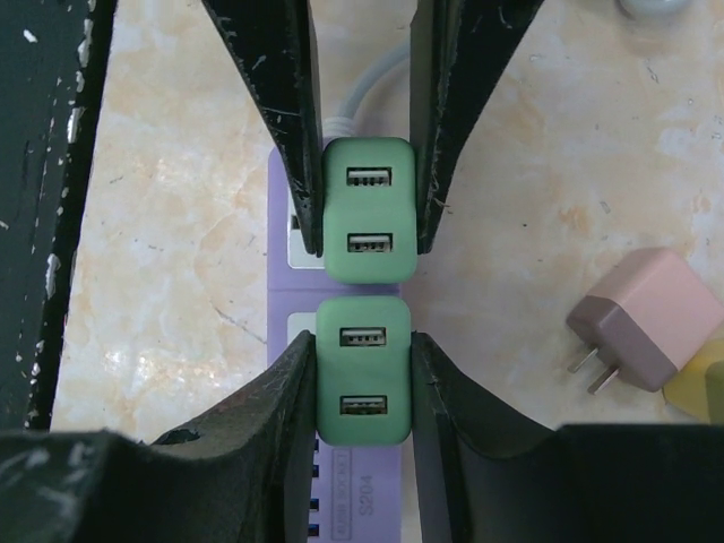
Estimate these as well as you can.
What's the straight distance from the spot at pixel (313, 348) over to the spot at pixel (706, 382) in millimeters? A rough figure will do. Don't use digits. Answer: One hundred fifty-three millimetres.
Could you estimate how far the spot at pixel (652, 386) is from the camera in millimeters? A rough figure will do. Don't use digits. Answer: One hundred eighty-four millimetres.
What's the depth of the spot at pixel (566, 191) in this frame in millimeters? A rough figure will do. Don't use digits. Answer: Two hundred eight millimetres.
Which has more distance from the camera: the spot at pixel (53, 415) or the spot at pixel (313, 348)? Answer: The spot at pixel (53, 415).
Estimate how far from the lens the spot at pixel (442, 234) is. Give it in millimeters. A rough figure will do. Don't use digits. Answer: Two hundred nine millimetres.
How far is the spot at pixel (566, 191) away from the spot at pixel (442, 234) in millimeters? A rough figure will do. Don't use digits. Answer: Fifty-seven millimetres.
Which is nearest the camera out of the spot at pixel (96, 393) and the spot at pixel (706, 382)? Answer: The spot at pixel (706, 382).
